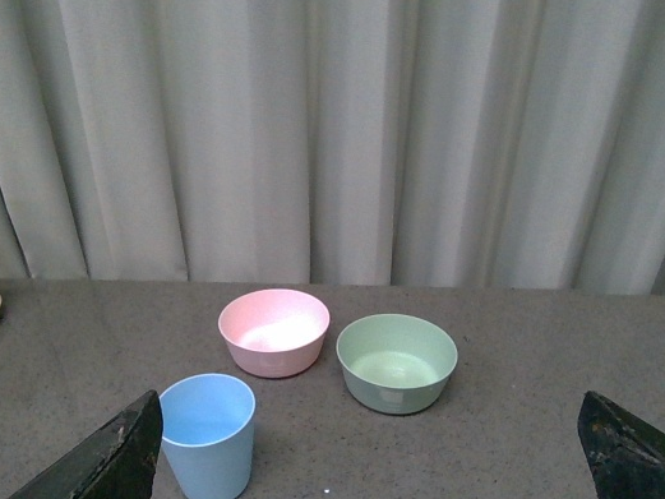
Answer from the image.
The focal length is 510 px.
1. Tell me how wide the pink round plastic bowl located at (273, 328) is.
around 0.112 m
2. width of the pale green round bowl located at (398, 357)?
around 0.113 m
